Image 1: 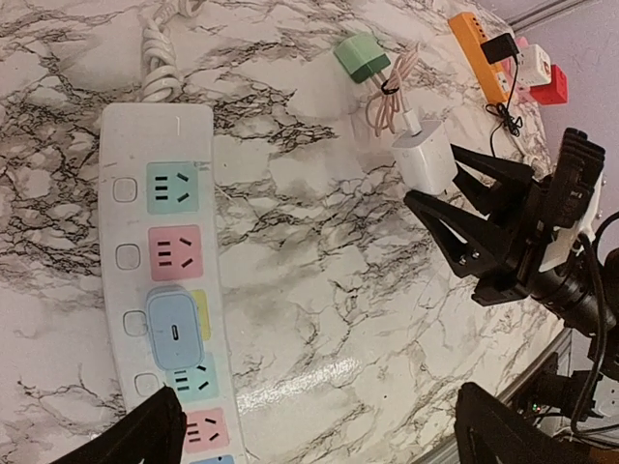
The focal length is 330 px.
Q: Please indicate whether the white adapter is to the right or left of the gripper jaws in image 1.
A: right
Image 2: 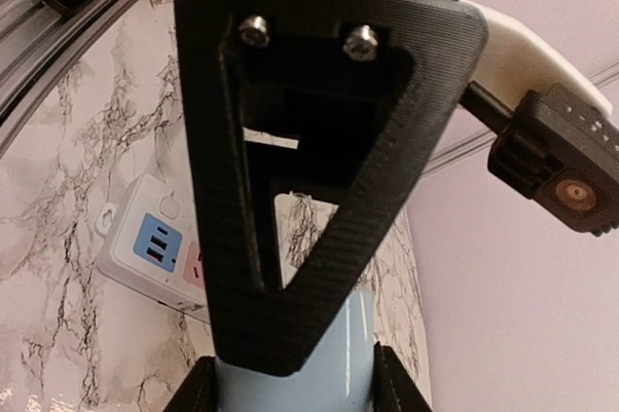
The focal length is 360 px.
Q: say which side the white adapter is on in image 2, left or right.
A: left
